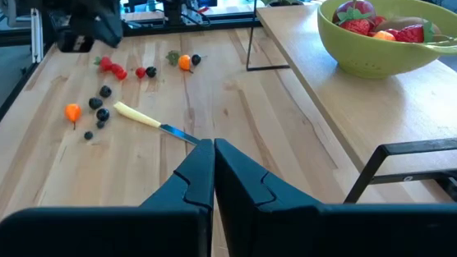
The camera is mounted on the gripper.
Are the jaws nearer the knife or the bowl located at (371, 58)?
The bowl.
Ignoring left-right and up-down, how far ahead of the fingers along the approach axis is the dark berry located at (103, 113)? Give it in metres.
0.371 m.
Would you say the dark berry located at (103, 113) is left or right of the gripper?
Left.
